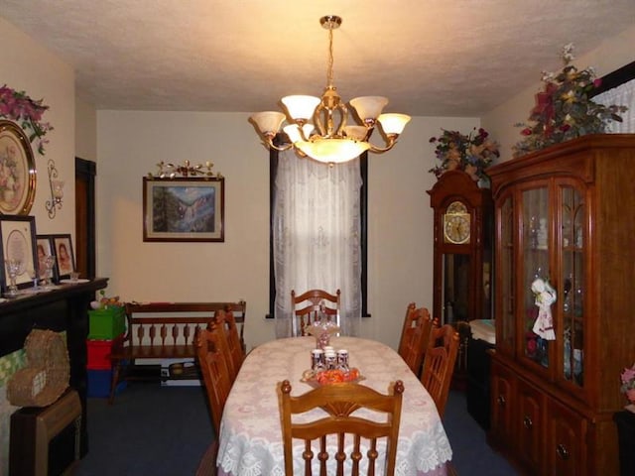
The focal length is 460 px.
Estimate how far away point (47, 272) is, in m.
2.662
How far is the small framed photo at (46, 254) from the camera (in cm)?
273.8
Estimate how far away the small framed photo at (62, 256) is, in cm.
294.7
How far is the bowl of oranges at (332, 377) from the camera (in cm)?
218.2
